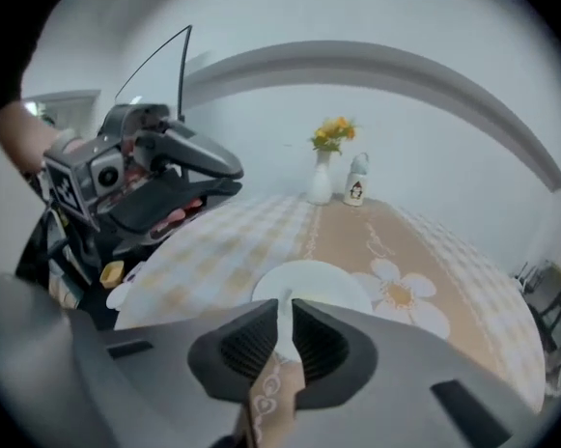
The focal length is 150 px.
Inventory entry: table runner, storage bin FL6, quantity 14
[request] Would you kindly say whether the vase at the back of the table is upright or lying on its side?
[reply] The vase is standing upright.
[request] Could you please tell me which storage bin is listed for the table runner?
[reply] FL6
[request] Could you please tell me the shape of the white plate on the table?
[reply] Round
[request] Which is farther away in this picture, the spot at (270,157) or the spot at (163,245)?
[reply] the spot at (270,157)
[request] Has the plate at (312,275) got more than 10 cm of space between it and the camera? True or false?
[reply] true
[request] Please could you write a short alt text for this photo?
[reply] A wide-angle gripper view of a table with a checked cloth, a white plate and a vase of yellow flowers, with another gripper device at the left.
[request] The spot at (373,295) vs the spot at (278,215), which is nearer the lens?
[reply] the spot at (373,295)
